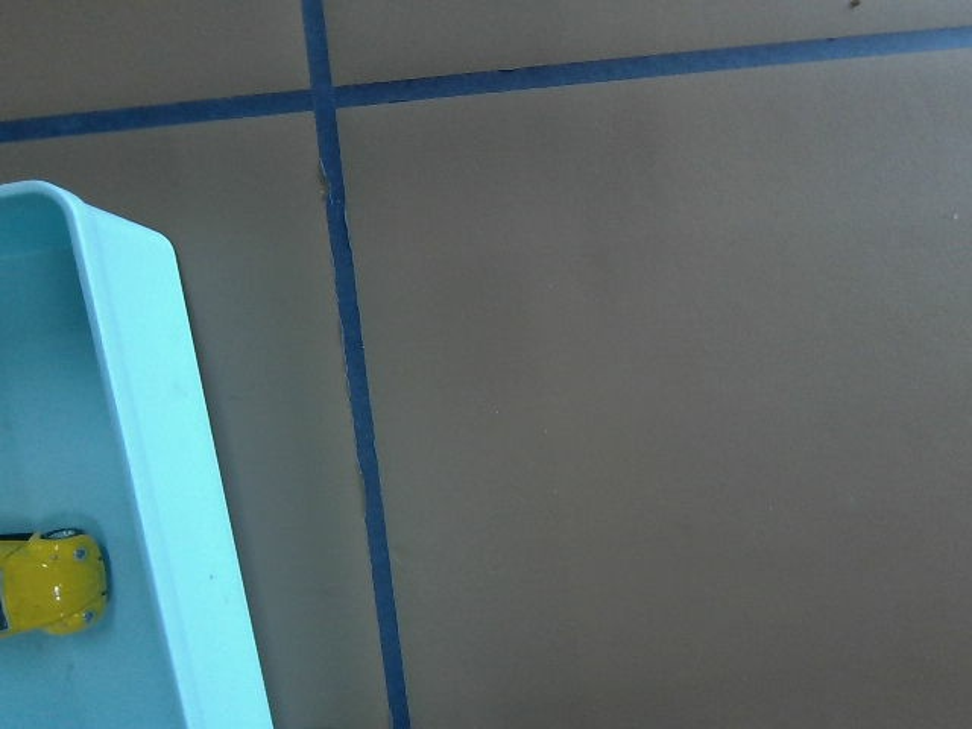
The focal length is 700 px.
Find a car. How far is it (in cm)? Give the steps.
Pixel: (52, 570)
Endpoints: (53, 530), (53, 634)
Span in pixels = 634 − 530 = 104 px
True span ≈ 4.9 cm
Depth = focal length × true span ÷ span in pixels = 700 × 4.9 ÷ 104 = 33.0 cm
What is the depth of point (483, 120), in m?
0.34
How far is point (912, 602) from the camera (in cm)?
37.4
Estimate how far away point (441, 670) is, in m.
0.37
